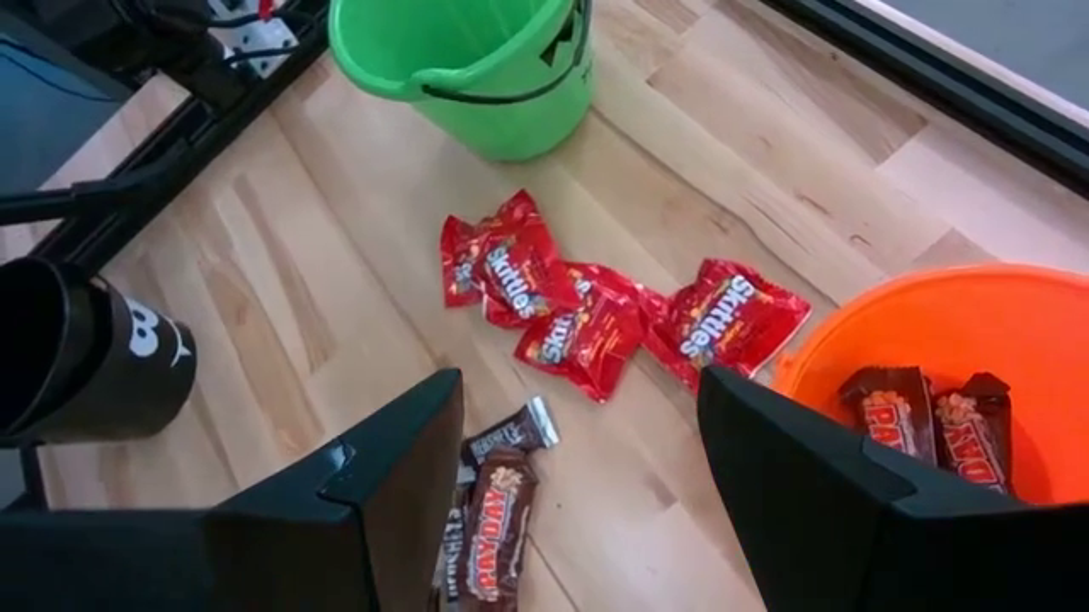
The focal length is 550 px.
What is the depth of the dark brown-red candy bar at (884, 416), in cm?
25.6
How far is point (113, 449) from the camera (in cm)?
48.6
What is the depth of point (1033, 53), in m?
0.32
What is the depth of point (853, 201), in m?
0.33
